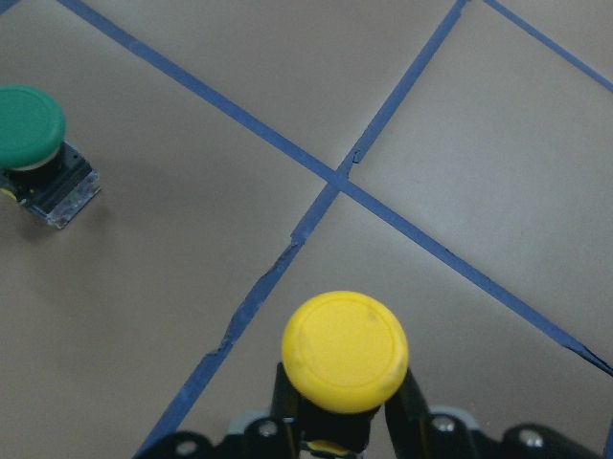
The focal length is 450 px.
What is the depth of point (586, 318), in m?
0.307
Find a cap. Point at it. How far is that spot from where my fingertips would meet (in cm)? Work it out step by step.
Where the fingertips would meet: pixel (341, 389), depth ~ 16.0 cm
Cap: pixel (346, 346), depth ~ 13.5 cm
Ahead = object depth - fingertip depth = 13.5 - 16.0 = -2.5 cm
Right of the fingertips ~ 0.0 cm
Down from the fingertips ~ -2.2 cm
Straight-line distance = sqrt(ahead**2 + right**2 + down**2) = sqrt((-2.5)**2 + 0.0**2 + (-2.2)**2) = 3.3 cm
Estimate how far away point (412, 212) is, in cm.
30.1
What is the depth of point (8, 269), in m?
0.232
